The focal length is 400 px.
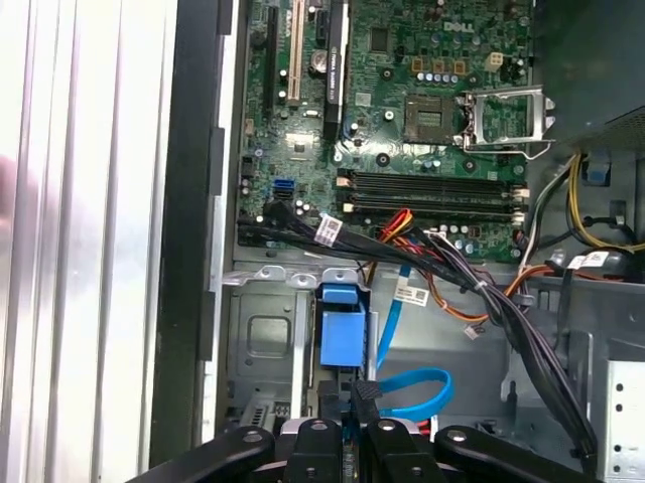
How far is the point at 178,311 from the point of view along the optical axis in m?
0.178

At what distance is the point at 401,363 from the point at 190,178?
25.8 cm

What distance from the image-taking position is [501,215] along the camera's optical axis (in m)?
0.332

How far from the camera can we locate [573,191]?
32.2 cm

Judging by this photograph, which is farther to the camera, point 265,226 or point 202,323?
point 265,226

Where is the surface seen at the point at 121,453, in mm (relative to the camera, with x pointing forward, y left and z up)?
(348, 175, -183)

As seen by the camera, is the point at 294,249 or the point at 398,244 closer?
the point at 398,244

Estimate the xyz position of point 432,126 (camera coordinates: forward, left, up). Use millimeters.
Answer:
(342, -97, 103)

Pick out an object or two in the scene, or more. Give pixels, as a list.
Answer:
- blue flat cable (444,389)

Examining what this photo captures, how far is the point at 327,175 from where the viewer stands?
33.9 centimetres

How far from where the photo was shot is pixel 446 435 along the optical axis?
0.359 feet

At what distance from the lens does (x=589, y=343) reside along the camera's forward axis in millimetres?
257

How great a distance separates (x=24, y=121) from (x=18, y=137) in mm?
15

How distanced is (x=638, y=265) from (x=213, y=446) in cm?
35.5

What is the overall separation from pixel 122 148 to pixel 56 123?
6.2cm

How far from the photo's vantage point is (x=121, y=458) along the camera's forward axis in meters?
0.348

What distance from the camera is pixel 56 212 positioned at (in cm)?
35.0
